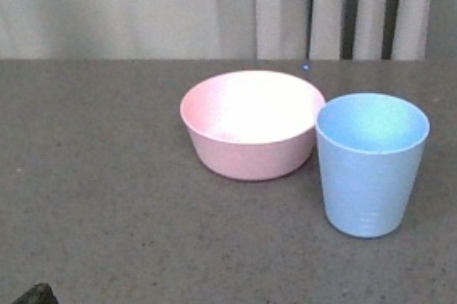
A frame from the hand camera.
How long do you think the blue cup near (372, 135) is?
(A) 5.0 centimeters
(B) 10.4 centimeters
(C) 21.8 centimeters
(B) 10.4 centimeters
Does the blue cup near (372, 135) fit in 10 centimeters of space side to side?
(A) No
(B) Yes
(B) Yes
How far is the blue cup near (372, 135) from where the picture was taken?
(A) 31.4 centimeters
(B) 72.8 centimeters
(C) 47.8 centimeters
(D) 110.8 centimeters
(C) 47.8 centimeters
